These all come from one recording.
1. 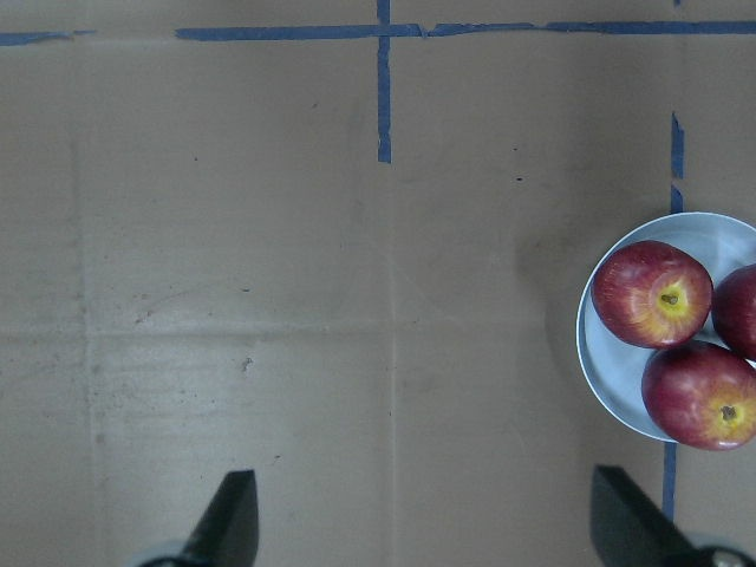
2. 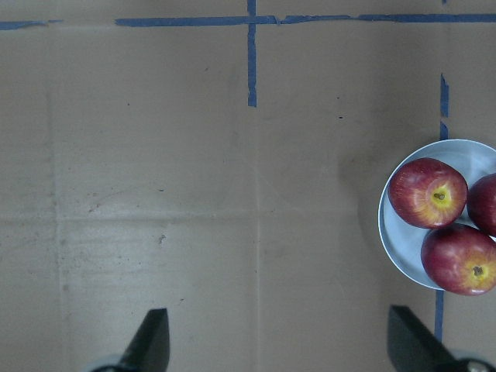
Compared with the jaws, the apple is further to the right in the image.
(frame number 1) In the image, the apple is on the right.
